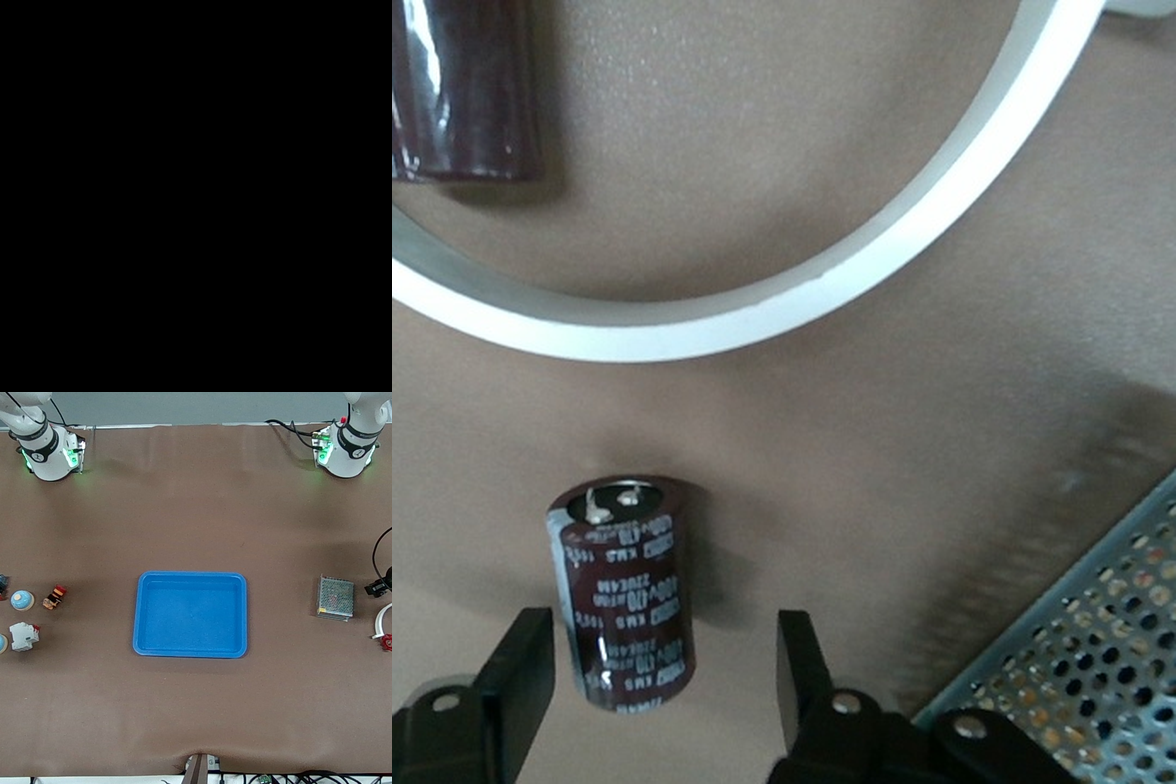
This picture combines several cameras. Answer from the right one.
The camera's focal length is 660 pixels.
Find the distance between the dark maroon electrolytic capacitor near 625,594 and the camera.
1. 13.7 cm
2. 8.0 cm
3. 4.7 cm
1. 13.7 cm
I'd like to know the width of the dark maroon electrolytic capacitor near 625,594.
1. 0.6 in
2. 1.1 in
2. 1.1 in
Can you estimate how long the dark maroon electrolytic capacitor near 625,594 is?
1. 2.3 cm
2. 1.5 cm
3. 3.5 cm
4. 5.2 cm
4. 5.2 cm
